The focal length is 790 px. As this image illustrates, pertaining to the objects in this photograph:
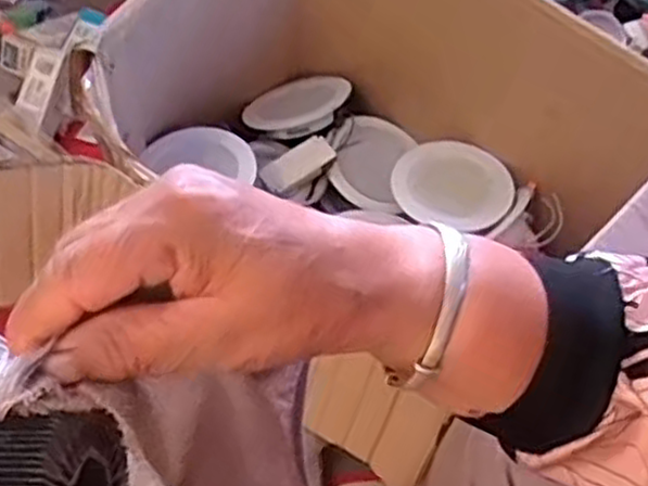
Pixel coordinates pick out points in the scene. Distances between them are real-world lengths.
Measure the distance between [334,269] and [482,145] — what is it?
2.317ft

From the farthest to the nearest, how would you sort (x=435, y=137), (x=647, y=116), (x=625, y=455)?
(x=435, y=137)
(x=647, y=116)
(x=625, y=455)

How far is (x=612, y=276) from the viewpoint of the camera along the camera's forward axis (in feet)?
1.009

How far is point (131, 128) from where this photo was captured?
842 millimetres

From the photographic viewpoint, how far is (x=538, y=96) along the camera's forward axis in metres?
0.821

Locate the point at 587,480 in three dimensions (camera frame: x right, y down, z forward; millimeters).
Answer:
(106, 96, 318)

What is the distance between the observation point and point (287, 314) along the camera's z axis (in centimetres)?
24.4

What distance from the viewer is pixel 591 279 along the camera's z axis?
1.013 ft

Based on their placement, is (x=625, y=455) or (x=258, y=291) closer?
(x=258, y=291)

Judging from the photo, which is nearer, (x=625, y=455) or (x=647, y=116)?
(x=625, y=455)

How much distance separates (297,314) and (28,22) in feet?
3.552

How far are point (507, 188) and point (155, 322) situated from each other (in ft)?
2.384

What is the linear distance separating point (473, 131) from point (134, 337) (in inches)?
28.58

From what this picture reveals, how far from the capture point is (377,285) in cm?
25.7

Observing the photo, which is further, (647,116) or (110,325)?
(647,116)

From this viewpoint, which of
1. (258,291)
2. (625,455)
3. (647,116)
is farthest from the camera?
(647,116)

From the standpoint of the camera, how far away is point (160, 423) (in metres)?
0.264

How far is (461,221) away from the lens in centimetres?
88.6

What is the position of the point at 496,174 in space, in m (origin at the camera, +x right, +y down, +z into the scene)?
(0.196, -0.077, 0.920)

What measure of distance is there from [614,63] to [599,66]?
0.018 m

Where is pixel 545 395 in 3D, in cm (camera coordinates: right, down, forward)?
(8.6, 6.0, 30.9)

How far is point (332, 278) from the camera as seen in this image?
24.9 cm

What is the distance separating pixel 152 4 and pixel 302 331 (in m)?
0.600
